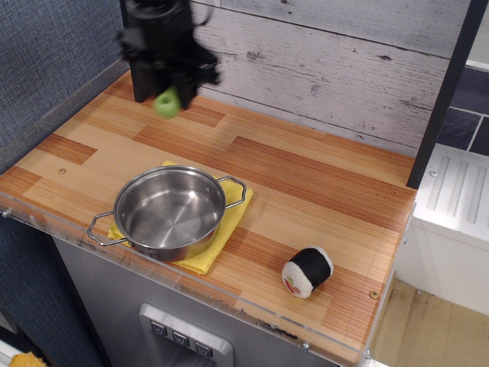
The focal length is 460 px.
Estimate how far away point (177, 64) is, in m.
0.422
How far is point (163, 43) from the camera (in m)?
0.391
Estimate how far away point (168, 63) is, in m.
0.423
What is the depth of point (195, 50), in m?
0.404
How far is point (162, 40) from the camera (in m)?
0.388
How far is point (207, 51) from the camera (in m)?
0.402
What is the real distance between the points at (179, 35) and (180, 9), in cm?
2.2
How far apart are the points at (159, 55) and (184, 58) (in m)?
0.023
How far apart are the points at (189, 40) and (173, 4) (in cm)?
4.7
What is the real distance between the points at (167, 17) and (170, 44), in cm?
2.4
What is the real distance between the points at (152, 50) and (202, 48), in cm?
4.3
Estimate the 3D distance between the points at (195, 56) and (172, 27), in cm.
3.1
